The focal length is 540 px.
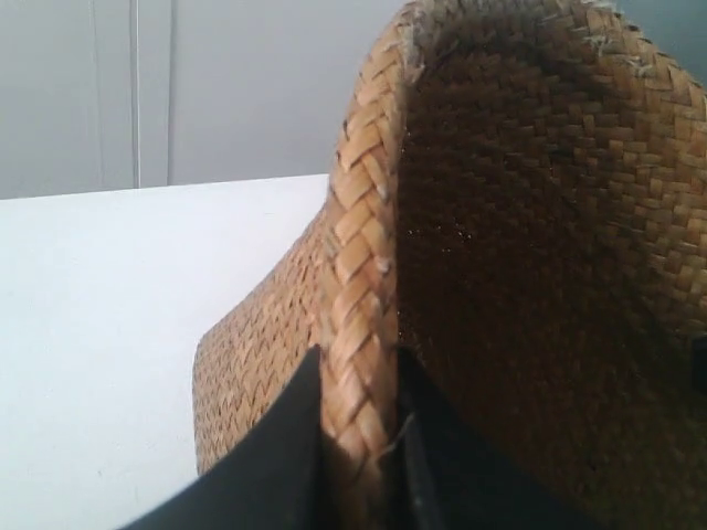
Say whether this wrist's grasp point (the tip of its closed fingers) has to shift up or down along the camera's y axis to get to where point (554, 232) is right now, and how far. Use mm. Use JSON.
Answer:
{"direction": "up", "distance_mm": 35}

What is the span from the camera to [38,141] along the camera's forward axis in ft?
2.961

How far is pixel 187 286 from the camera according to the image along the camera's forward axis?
549 millimetres

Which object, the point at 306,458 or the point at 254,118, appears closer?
the point at 306,458

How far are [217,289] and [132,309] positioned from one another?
82 mm

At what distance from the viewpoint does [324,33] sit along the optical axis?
101.6 centimetres

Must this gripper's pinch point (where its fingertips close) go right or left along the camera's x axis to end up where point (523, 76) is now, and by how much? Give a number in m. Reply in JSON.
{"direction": "right", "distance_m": 0.059}

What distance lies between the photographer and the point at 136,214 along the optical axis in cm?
62.6

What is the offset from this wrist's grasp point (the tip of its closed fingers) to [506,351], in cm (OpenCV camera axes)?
(6.8, 1.8, 12.7)

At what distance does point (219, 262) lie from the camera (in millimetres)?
589

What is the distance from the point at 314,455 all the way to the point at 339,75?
1.074 metres

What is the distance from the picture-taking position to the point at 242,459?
0.245 feet

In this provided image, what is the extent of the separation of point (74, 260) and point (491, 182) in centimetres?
46.3

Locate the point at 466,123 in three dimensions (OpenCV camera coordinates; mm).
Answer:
(44, -44, 206)

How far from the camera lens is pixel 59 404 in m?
0.419

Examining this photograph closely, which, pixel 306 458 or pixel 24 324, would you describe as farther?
pixel 24 324

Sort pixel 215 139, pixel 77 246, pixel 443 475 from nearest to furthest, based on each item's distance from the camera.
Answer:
pixel 443 475
pixel 77 246
pixel 215 139

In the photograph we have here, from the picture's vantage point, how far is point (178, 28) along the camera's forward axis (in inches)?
35.12

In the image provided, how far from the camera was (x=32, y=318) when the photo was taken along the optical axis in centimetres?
47.8

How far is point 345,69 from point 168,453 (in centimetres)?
85.2

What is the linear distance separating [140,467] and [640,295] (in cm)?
34.7

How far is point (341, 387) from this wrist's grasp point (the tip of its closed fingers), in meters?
0.036

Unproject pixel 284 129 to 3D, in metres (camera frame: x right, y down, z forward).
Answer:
(-0.137, -0.226, 1.111)

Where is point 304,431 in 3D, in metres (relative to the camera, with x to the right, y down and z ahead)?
(-0.007, 0.029, 0.082)

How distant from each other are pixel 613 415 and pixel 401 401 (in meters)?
0.168

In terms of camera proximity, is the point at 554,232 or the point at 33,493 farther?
the point at 33,493

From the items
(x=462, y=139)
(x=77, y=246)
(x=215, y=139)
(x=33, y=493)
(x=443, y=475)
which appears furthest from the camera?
(x=215, y=139)
